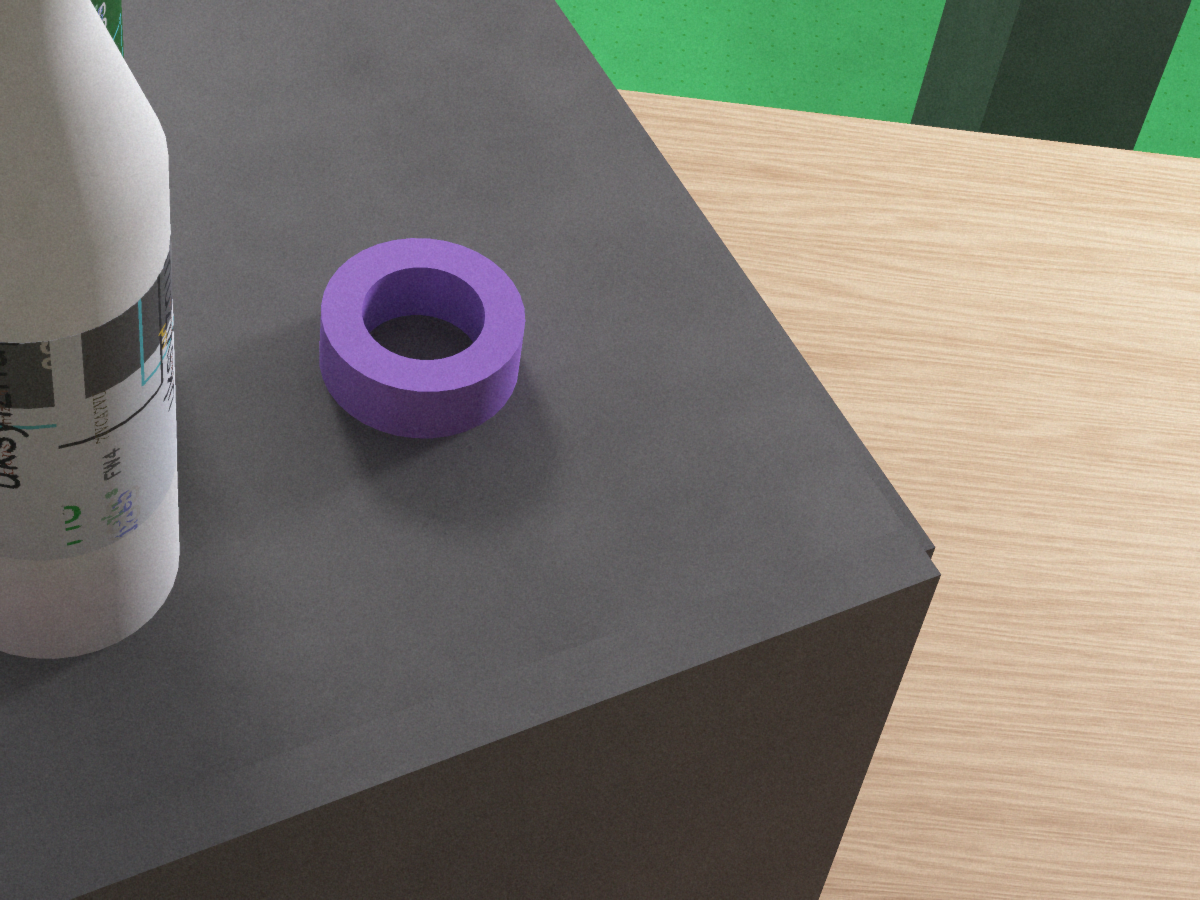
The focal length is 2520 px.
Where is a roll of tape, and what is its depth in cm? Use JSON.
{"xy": [416, 383], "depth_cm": 63.8}
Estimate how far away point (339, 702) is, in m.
0.599
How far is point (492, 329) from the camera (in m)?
0.652
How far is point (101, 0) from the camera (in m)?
0.571
